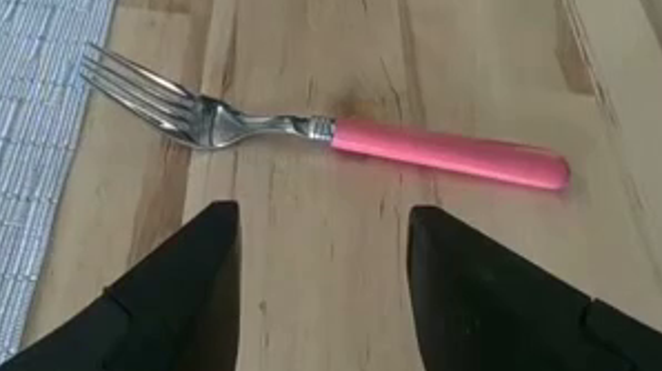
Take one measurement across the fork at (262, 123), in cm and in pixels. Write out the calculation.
Actual size ≈ 19.2 cm
Opposite edges: (88, 83), (551, 190)
Size in pixels = √((551 − 88)² + (190 − 83)²) = 475 px
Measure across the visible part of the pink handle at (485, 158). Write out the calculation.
Actual size ≈ 9.3 cm
Opposite edges: (336, 131), (567, 173)
Size in pixels = √((567 − 336)² + (173 − 131)²) = 235 px
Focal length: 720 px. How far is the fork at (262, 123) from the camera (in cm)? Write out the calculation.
Depth = focal length × actual size / size in pixels = 720 × 19.2 / 475 = 29.1 cm
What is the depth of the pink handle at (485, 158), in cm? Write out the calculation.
Depth = focal length × actual size / size in pixels = 720 × 9.3 / 235 = 28.5 cm
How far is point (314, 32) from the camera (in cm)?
33.2
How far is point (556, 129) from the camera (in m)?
0.310
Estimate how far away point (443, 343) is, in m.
0.091
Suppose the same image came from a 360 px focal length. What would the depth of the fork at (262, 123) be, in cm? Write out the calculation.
Depth = focal length × actual size / size in pixels = 360 × 19.2 / 475 = 14.6 cm
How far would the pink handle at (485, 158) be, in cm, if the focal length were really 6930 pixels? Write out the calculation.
Depth = focal length × actual size / size in pixels = 6930 × 9.3 / 235 = 274.3 cm
